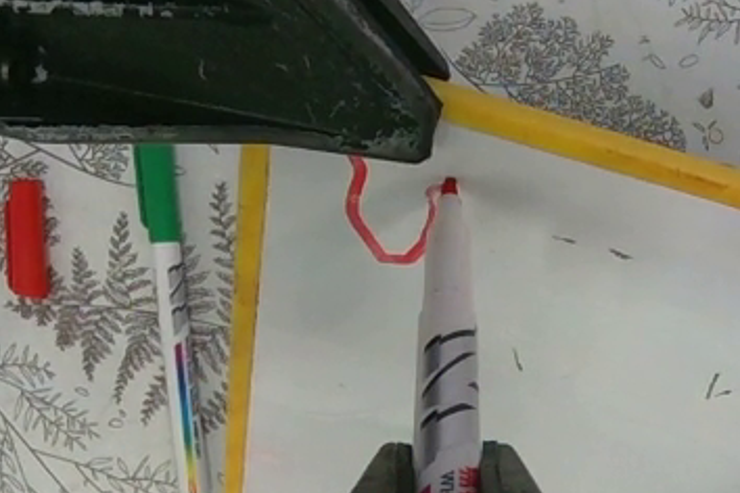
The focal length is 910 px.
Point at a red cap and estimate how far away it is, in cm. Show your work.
Pixel: (28, 239)
Edges: (23, 178), (29, 297)
Apparent size = √((29 − 23)² + (297 − 178)²) = 119 px
True size ≈ 4.2 cm
Distance = focal length × true size ÷ apparent size = 910 × 4.2 ÷ 119 = 32.1 cm
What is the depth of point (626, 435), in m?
0.230
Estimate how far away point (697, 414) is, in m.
0.219
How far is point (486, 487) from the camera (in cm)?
12.1
